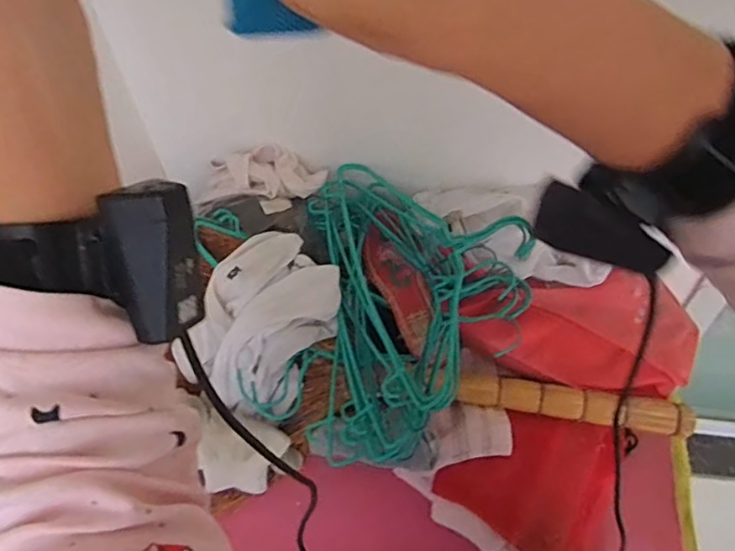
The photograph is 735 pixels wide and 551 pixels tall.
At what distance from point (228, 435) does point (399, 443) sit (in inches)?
8.77

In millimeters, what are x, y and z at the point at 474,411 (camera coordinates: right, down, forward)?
(139, 178, 749)

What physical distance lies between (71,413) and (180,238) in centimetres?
8.7

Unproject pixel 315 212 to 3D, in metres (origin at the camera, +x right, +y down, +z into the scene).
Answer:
(-0.074, -0.092, 0.849)

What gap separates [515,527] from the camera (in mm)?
701

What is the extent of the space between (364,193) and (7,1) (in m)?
0.622

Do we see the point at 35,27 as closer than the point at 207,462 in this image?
Yes

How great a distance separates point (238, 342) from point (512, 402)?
14.05 inches

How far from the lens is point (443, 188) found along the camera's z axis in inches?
34.96

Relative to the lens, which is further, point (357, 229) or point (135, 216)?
point (357, 229)

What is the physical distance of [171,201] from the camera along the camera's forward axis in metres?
0.253

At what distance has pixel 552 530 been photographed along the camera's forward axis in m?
0.700

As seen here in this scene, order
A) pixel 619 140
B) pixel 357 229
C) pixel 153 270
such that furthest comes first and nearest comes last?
pixel 357 229, pixel 153 270, pixel 619 140

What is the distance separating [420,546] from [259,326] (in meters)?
0.351

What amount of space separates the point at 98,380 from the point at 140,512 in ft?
0.199

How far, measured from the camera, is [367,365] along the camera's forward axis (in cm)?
73.1

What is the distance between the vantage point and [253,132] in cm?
92.7

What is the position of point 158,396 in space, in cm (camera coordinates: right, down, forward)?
(-10.1, 5.9, 29.2)

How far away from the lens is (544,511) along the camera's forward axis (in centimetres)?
70.3

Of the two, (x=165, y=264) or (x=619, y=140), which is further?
(x=165, y=264)

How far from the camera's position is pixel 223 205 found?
2.733 ft

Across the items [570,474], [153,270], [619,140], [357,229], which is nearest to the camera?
[619,140]

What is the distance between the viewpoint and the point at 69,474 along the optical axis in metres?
0.258
